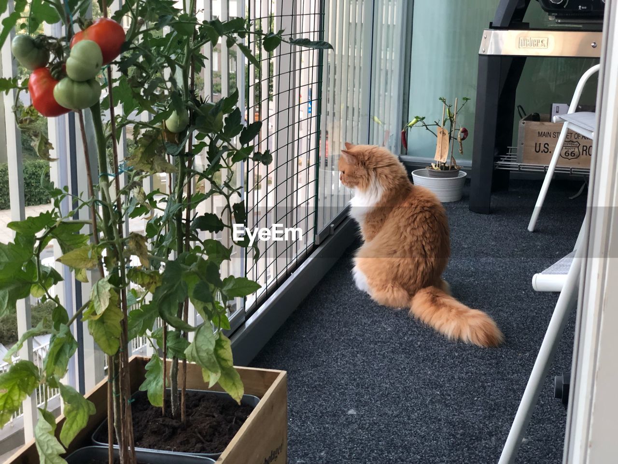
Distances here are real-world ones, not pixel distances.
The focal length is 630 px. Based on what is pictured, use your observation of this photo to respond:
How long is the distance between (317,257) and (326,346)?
1.92 ft

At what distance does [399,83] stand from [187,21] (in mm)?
3530

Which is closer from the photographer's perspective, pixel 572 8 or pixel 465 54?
pixel 572 8

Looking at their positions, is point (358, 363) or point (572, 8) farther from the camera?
point (572, 8)

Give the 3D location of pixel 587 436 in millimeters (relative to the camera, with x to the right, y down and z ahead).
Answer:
(269, 197, 604)

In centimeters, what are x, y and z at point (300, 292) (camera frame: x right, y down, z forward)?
(-3, 22, 230)

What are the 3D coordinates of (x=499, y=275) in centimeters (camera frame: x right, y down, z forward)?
(79, 18, 258)

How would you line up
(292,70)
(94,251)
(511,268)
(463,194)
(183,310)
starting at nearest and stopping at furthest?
(94,251), (183,310), (292,70), (511,268), (463,194)

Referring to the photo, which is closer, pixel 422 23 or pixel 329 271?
pixel 329 271

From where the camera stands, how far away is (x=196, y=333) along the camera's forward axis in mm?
706

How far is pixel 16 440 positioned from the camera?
1.09m

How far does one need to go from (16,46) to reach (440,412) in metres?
1.36

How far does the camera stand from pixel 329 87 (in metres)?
2.61

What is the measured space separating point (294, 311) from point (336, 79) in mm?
1059

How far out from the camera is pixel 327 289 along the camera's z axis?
2.46 metres

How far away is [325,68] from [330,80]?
4.2 inches

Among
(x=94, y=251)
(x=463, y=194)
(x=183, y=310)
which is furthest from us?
(x=463, y=194)

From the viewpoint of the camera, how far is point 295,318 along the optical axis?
7.17 ft

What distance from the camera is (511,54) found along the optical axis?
314 cm

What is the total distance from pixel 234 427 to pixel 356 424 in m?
0.63

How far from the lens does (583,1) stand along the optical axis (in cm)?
322

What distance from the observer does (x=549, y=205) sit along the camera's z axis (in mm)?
3529

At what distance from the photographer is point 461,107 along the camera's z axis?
156 inches
